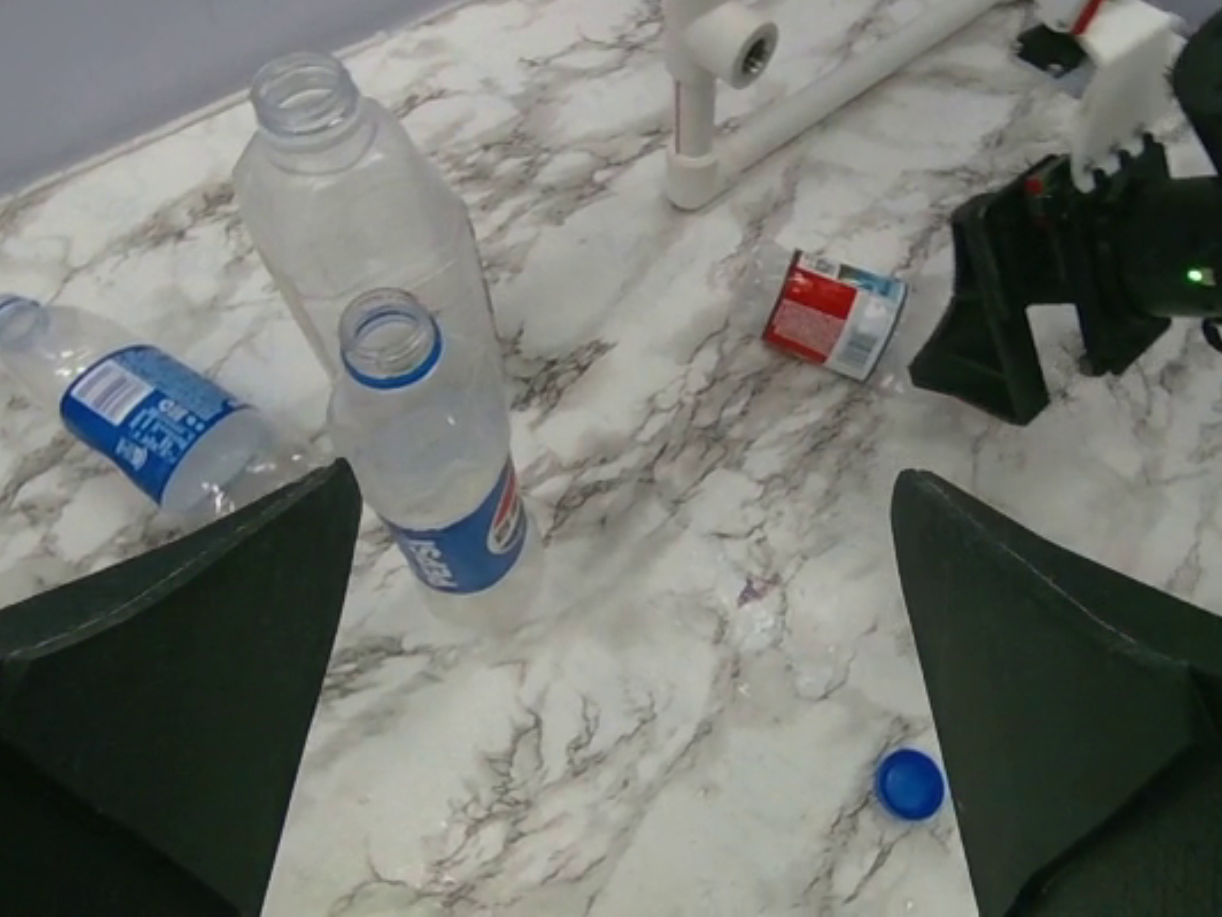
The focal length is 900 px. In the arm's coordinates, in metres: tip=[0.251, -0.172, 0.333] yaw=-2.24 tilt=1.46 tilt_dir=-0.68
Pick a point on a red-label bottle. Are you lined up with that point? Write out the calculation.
Red-label bottle: at (834, 313)
Going straight down, the gripper lands at: (632, 798)
Offset right in the picture: about 0.108 m
Offset up in the picture: about 0.233 m
Picture right, in the arm's axes = (cos(yaw), sin(yaw)) = (cos(-2.24), sin(-2.24)) = (-0.620, -0.784)
Picture up, in the arm's axes = (-sin(yaw), cos(yaw)) = (0.784, -0.620)
Move = offset right * picture right + offset up * picture up = 0.108 * (-0.620, -0.784) + 0.233 * (0.784, -0.620) = (0.116, -0.229) m
New position = tip + move = (0.251, -0.172) + (0.116, -0.229) = (0.367, -0.401) m
Length of the move = sqrt(0.116^2 + (-0.229)^2) = 0.257 m
Lined up (within 0.02 m)? 0.257 >= 0.02, so no
